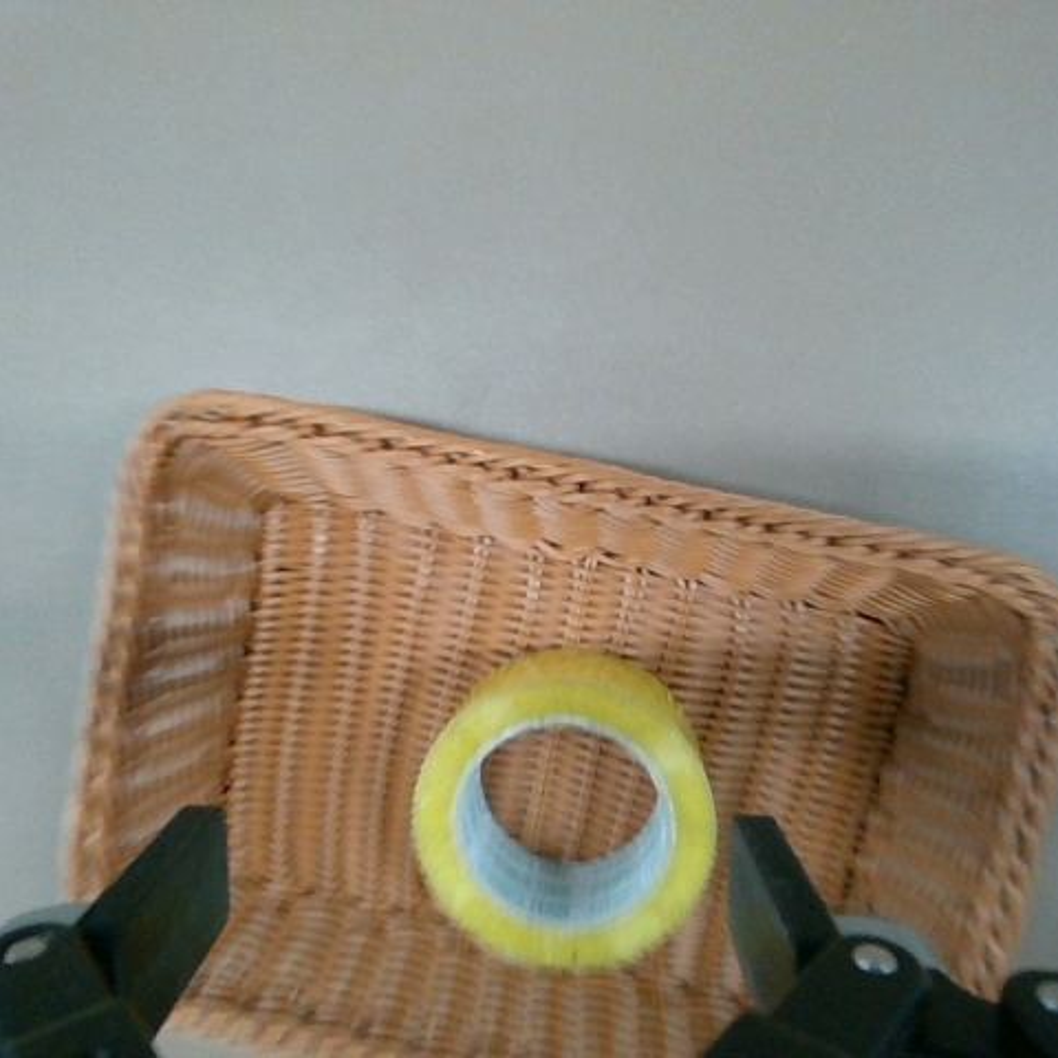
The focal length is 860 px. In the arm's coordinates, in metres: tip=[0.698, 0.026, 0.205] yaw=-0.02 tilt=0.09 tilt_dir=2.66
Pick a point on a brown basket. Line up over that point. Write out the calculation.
Brown basket: pixel (329, 571)
Going straight down, the gripper lands at: (538, 688)
Error right in the image ≈ -0.092 m
Error up in the image ≈ 0.039 m
Image right, in the arm's axes = (cos(yaw), sin(yaw)) = (cos(-0.02), sin(-0.02)) = (1.000, -0.020)
Image up, in the arm's axes = (-sin(yaw), cos(yaw)) = (0.020, 1.000)
Move = error right × image right + error up × image up = -0.092 × (1.000, -0.020) + 0.039 × (0.020, 1.000) = (-0.091, 0.041) m
New position = tip + move = (0.698, 0.026) + (-0.091, 0.041) = (0.607, 0.067) m
Distance to move = √((-0.091)² + 0.041²) = 0.100 m
Lined up to begin with (within 0.02 m)? 0.100 ≥ 0.02, so no
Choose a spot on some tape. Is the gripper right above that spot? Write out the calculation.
Tape: pixel (534, 909)
Going straight down, the gripper lands at: (538, 688)
Error right in the image ≈ -0.003 m
Error up in the image ≈ -0.088 m
Image right, in the arm's axes = (cos(yaw), sin(yaw)) = (cos(-0.02), sin(-0.02)) = (1.000, -0.020)
Image up, in the arm's axes = (-sin(yaw), cos(yaw)) = (0.020, 1.000)
Move = error right × image right + error up × image up = -0.003 × (1.000, -0.020) + (-0.088) × (0.020, 1.000) = (-0.005, -0.088) m
New position = tip + move = (0.698, 0.026) + (-0.005, -0.088) = (0.693, -0.062) m
Distance to move = √((-0.005)² + (-0.088)²) = 0.088 m
Lined up (within 0.02 m)? 0.088 ≥ 0.02, so no
